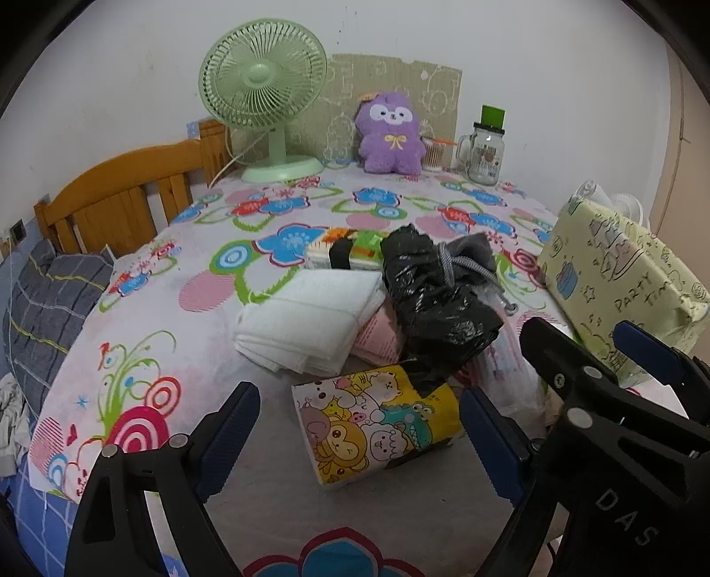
Input: distance from camera to the spot at (289, 401)?
Output: 5.6 inches
Input: Say the depth of the spot at (282, 330).
Output: 5.6 inches
Input: Depth estimate for the spot at (572, 225), please.
Output: 7.1 inches
Input: how far between the spot at (290, 513) and the spot at (154, 475)
Output: 2.8 inches
Input: Which of the spot at (282, 112) or the spot at (562, 296) is the shorter distance from the camera?
Output: the spot at (562, 296)
